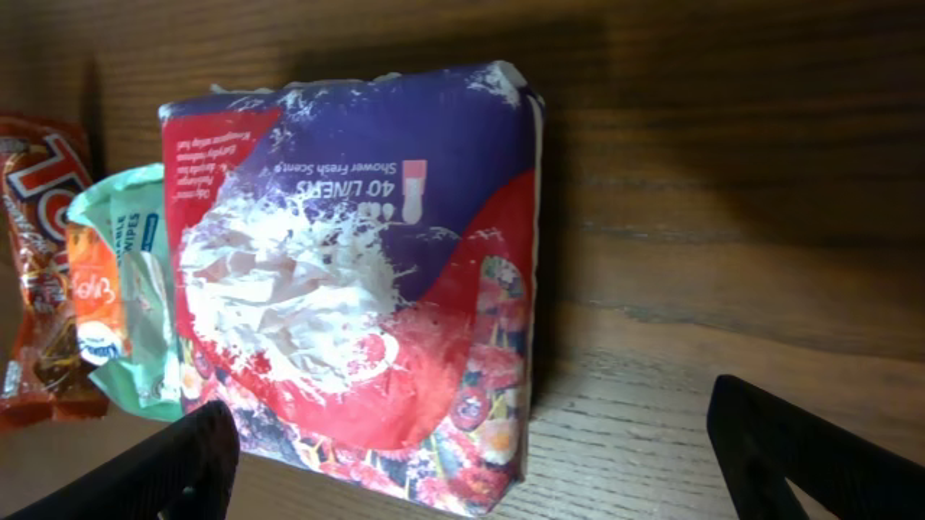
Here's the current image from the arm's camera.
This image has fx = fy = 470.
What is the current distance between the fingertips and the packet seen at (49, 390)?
From the end effector fingertips to the packet seen at (49, 390) it is 10.9 inches.
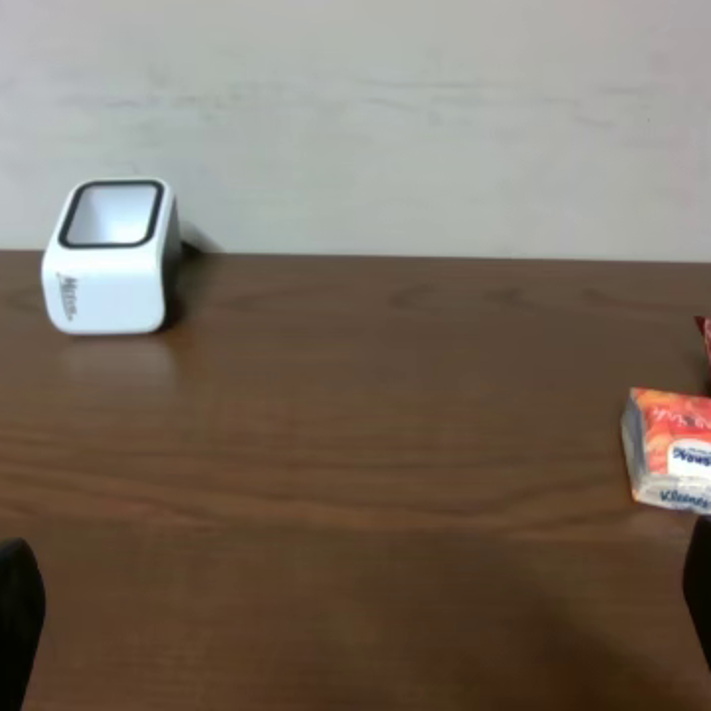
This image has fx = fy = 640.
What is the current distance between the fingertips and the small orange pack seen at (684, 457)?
From the end effector fingertips to the small orange pack seen at (684, 457) it is 11.3 inches.
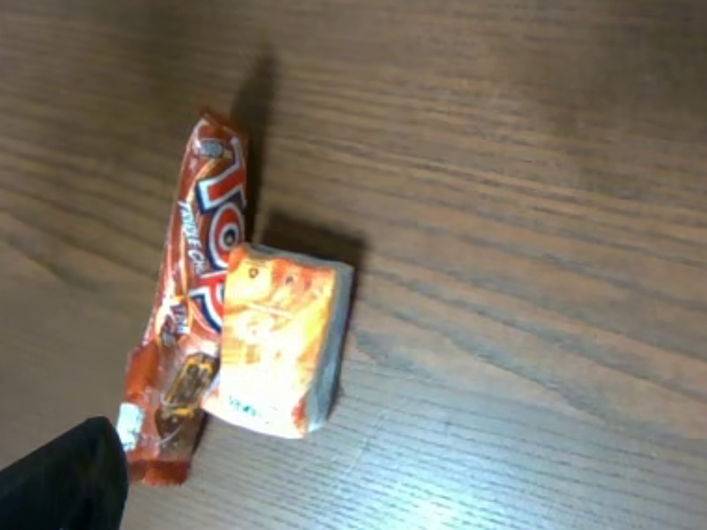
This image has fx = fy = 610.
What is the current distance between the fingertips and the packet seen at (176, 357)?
From the end effector fingertips to the packet seen at (176, 357) it is 8.1 inches.
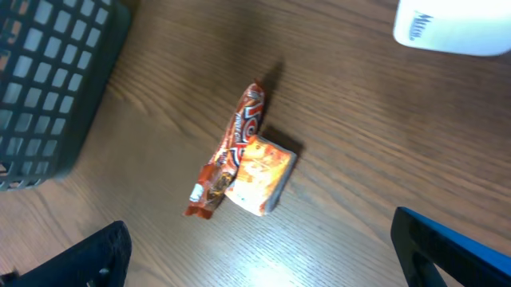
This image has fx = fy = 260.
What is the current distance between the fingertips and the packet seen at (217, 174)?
From the end effector fingertips to the packet seen at (217, 174) it is 7.9 inches.
